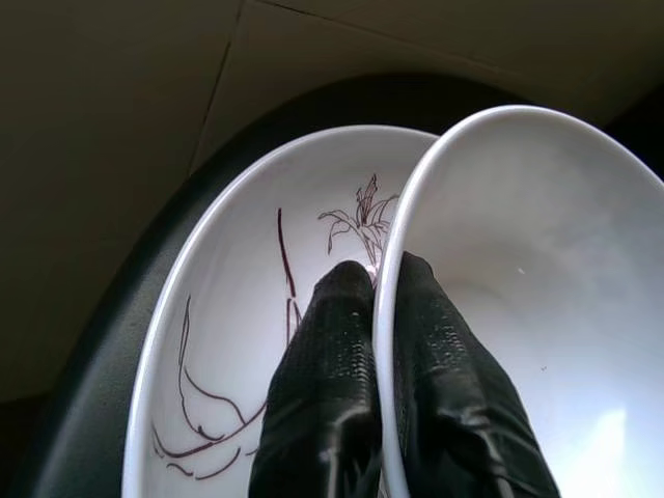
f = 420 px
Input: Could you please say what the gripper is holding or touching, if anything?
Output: The rim of a plain white dish
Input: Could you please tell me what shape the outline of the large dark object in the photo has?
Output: Its visible edge is smoothly curved, as if it were round or oval.
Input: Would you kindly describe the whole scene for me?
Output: Two white dishes overlap, with the plain one on the right partly covering one decorated with dark reddish plant-like lines. Black gripper fingers reach in from the bottom, on either side of the plain dish's rim. A dark, curved object lies beneath, and a dim brownish surface with straight seams is in the background.
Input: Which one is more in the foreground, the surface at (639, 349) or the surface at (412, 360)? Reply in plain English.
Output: I'd say the surface at (412, 360).
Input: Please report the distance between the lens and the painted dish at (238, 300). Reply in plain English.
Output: Roughly 11.9 centimetres.
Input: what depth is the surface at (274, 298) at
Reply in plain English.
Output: 12.5 centimetres or so.
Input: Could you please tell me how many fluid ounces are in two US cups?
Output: There are 16 US fluid ounces in two US cups.
